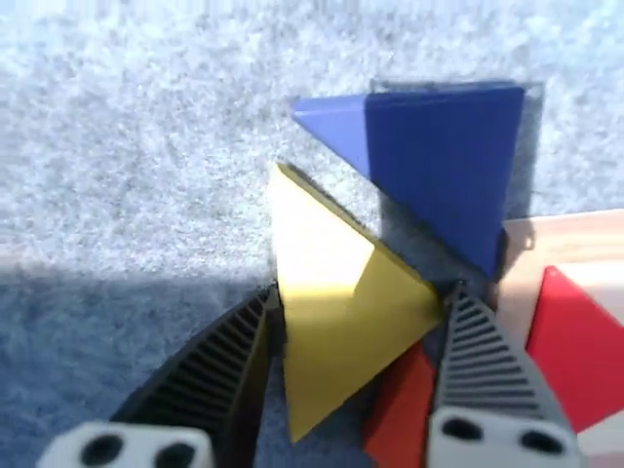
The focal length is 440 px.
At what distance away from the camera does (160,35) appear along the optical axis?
0.282 ft

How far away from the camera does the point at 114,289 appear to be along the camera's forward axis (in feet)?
0.397

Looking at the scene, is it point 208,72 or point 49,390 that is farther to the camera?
point 49,390

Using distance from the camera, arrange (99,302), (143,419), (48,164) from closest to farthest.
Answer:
(143,419)
(48,164)
(99,302)

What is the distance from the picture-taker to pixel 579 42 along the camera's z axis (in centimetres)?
8.5

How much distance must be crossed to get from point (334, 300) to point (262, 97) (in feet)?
0.179

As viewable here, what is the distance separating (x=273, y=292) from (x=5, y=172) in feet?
0.228

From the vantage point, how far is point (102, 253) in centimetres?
11.4

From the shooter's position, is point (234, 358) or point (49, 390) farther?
point (49, 390)

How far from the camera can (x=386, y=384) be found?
14.3cm

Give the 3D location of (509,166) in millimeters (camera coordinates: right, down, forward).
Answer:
(41, -14, 92)

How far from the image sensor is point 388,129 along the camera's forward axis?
8.9cm

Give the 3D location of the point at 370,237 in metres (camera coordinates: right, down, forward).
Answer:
(0.014, 0.001, 0.109)

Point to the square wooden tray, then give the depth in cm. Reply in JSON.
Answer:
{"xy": [530, 244], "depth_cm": 11.0}

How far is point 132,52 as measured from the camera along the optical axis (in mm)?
88

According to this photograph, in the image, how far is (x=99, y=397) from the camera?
0.144 metres

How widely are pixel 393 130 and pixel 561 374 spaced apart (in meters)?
0.094

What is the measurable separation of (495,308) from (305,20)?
87mm
